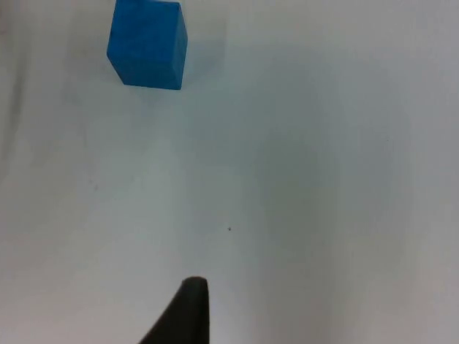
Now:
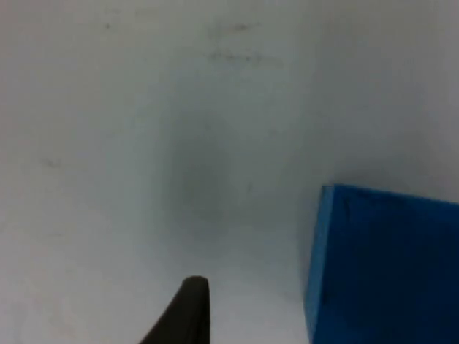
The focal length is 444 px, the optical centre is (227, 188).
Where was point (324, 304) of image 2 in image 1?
[111, 38]
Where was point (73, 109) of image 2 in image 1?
[15, 10]
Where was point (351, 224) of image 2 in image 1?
[122, 12]
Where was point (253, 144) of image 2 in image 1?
[102, 21]
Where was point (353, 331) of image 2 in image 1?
[122, 47]
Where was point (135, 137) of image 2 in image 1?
[45, 20]
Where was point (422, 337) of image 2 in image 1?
[147, 47]
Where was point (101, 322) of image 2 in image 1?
[24, 99]
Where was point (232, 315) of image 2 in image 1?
[89, 92]
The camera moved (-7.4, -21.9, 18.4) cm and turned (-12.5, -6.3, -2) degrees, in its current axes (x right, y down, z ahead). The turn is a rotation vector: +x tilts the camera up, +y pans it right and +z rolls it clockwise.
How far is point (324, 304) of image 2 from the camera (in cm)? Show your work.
Match in image 1: (111, 38)
Lens distortion: small
Without the rotation = (111, 38) rotated by (12.5, 6.3, 2) degrees = (160, -79)
Shift in y = -79 - 304 = -383 px
Pixels from centre = -79 - 188 = -267 px
Depth = (focal length * move down - pixels from centre * move ahead) / shift = (444 * (-21.9) - (-267) * 18.4) / (-383) = (-9723.6 - (-4912.8)) / (-383) = -4810.8 / (-383) = 12.6 cm
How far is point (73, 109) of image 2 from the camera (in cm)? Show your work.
Match in image 1: (15, 10)
Lens distortion: small
Without the rotation = (15, 10) rotated by (12.5, 6.3, 2) degrees = (59, -111)
Shift in y = -111 - 109 = -220 px
Pixels from centre = -111 - 188 = -299 px
Depth = (focal length * move down - pixels from centre * move ahead) / shift = (444 * (-21.9) - (-299) * 18.4) / (-220) = (-9723.6 - (-5501.6)) / (-220) = -4222 / (-220) = 19.2 cm
